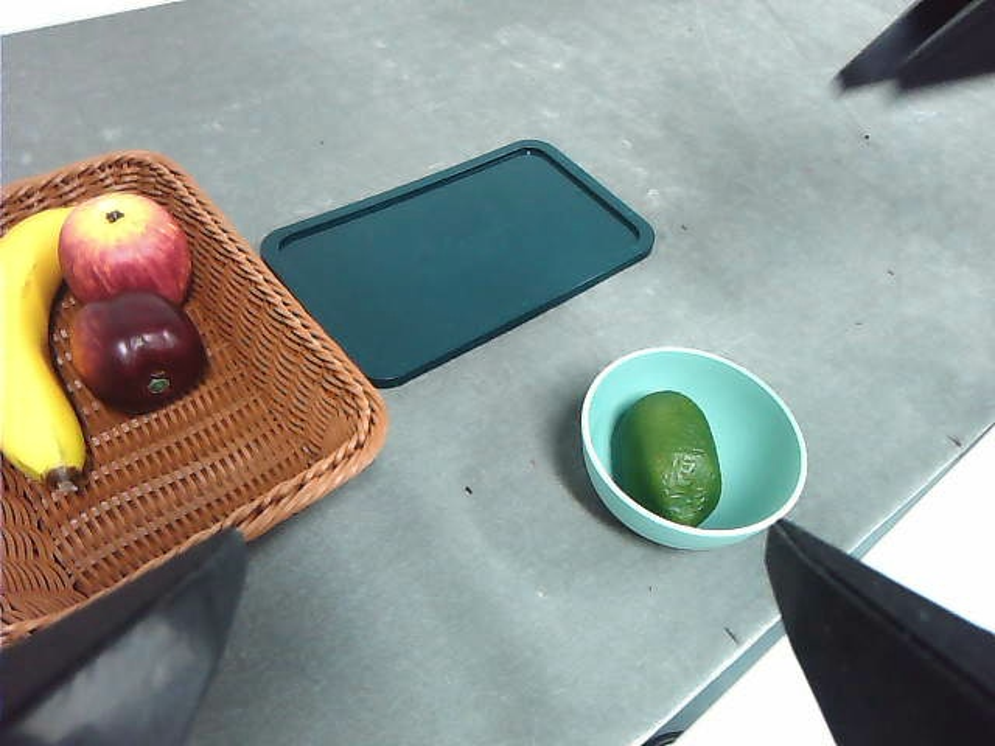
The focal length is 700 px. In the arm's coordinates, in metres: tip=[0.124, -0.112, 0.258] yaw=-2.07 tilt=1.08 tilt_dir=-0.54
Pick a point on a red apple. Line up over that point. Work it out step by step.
Red apple: at (126, 246)
Going straight down, the gripper lands: below the picture
Error right in the picture ≈ -0.203 m
Error up in the picture ≈ 0.255 m
Picture right, in the arm's axes = (cos(yaw), sin(yaw)) = (cos(-2.07), sin(-2.07)) = (-0.479, -0.878)
Picture up, in the arm's axes = (-sin(yaw), cos(yaw)) = (0.878, -0.479)
Move = error right × picture right + error up × picture up = -0.203 × (-0.479, -0.878) + 0.255 × (0.878, -0.479) = (0.321, 0.056) m
Goal = tip + move = (0.124, -0.112) + (0.321, 0.056) = (0.445, -0.056) m
Length of the move = √(0.321² + 0.056²) = 0.326 m
Already lined up (within 0.02 m)? 0.326 ≥ 0.02, so no
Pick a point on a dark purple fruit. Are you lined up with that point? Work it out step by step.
Dark purple fruit: at (137, 348)
Going straight down, the gripper lands: below the picture
Error right in the picture ≈ -0.180 m
Error up in the picture ≈ 0.193 m
Picture right, in the arm's axes = (cos(yaw), sin(yaw)) = (cos(-2.07), sin(-2.07)) = (-0.479, -0.878)
Picture up, in the arm's axes = (-sin(yaw), cos(yaw)) = (0.878, -0.479)
Move = error right × picture right + error up × picture up = -0.180 × (-0.479, -0.878) + 0.193 × (0.878, -0.479) = (0.256, 0.066) m
Goal = tip + move = (0.124, -0.112) + (0.256, 0.066) = (0.380, -0.046) m
Length of the move = √(0.256² + 0.066²) = 0.264 m
Lined up (within 0.02 m)? 0.264 ≥ 0.02, so no
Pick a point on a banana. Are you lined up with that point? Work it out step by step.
Banana: at (28, 348)
Going straight down, the gripper lands: below the picture
Error right in the picture ≈ -0.243 m
Error up in the picture ≈ 0.200 m
Picture right, in the arm's axes = (cos(yaw), sin(yaw)) = (cos(-2.07), sin(-2.07)) = (-0.479, -0.878)
Picture up, in the arm's axes = (-sin(yaw), cos(yaw)) = (0.878, -0.479)
Move = error right × picture right + error up × picture up = -0.243 × (-0.479, -0.878) + 0.200 × (0.878, -0.479) = (0.292, 0.118) m
Goal = tip + move = (0.124, -0.112) + (0.292, 0.118) = (0.416, 0.006) m
Length of the move = √(0.292² + 0.118²) = 0.315 m
Lined up (within 0.02 m)? 0.315 ≥ 0.02, so no
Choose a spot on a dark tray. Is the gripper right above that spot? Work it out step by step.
Dark tray: at (459, 257)
Going straight down, the gripper lands: below the picture
Error right in the picture ≈ -0.020 m
Error up in the picture ≈ 0.344 m
Picture right, in the arm's axes = (cos(yaw), sin(yaw)) = (cos(-2.07), sin(-2.07)) = (-0.479, -0.878)
Picture up, in the arm's axes = (-sin(yaw), cos(yaw)) = (0.878, -0.479)
Move = error right × picture right + error up × picture up = -0.020 × (-0.479, -0.878) + 0.344 × (0.878, -0.479) = (0.312, -0.147) m
Goal = tip + move = (0.124, -0.112) + (0.312, -0.147) = (0.436, -0.259) m
Length of the move = √(0.312² + (-0.147)²) = 0.345 m
Lined up (within 0.02 m)? 0.345 ≥ 0.02, so no
